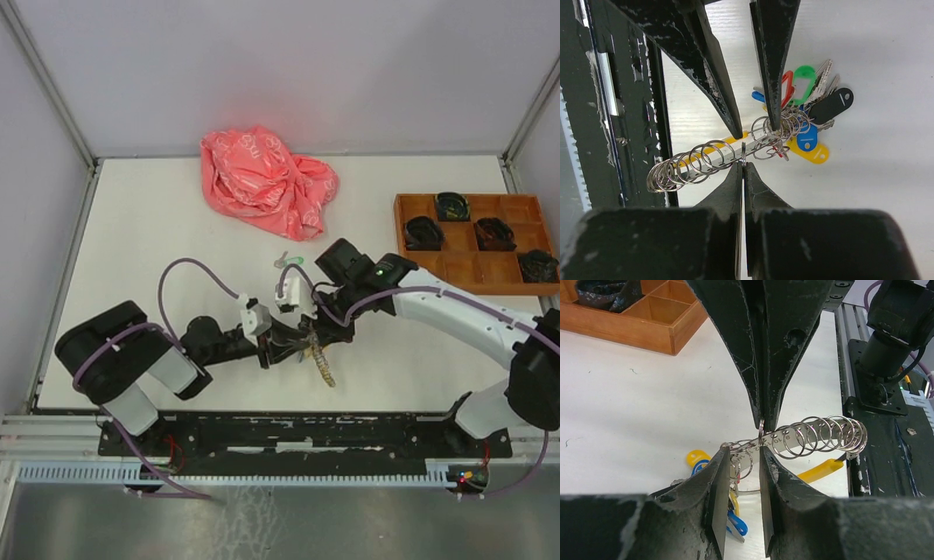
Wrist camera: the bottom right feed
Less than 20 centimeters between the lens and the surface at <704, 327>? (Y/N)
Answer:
N
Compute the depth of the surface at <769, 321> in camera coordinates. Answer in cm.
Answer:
9.0
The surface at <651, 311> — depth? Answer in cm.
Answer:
43.0
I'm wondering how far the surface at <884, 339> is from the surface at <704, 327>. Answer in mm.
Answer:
307
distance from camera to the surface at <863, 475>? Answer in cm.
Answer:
26.6
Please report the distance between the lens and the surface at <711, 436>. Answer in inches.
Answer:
11.1
